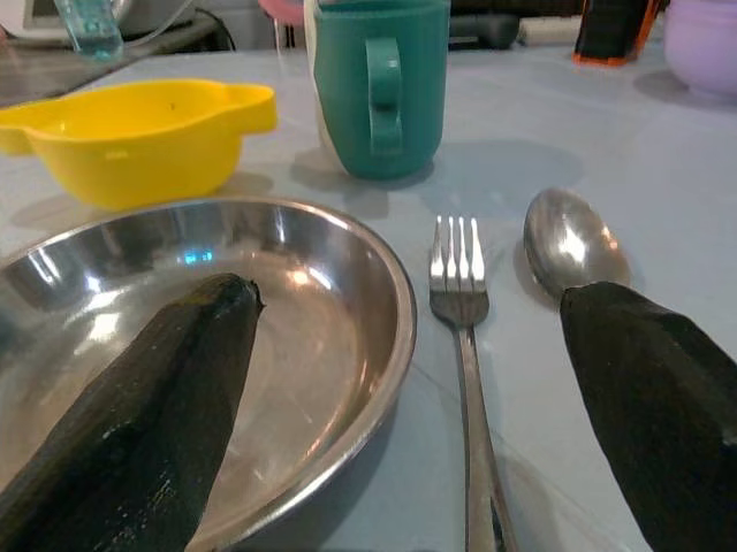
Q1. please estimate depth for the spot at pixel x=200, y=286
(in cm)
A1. It's about 8.9 cm away.

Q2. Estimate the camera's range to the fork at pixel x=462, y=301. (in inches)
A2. It's roughly 7.1 in from the lens.

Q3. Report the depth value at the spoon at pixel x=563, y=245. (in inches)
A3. Estimated at 7.6 in.

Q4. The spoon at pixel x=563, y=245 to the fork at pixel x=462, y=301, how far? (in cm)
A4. Looks like 5.2 cm.

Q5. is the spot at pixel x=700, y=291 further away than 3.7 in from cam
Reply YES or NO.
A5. YES

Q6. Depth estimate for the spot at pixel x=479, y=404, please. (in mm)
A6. Depth: 140 mm.

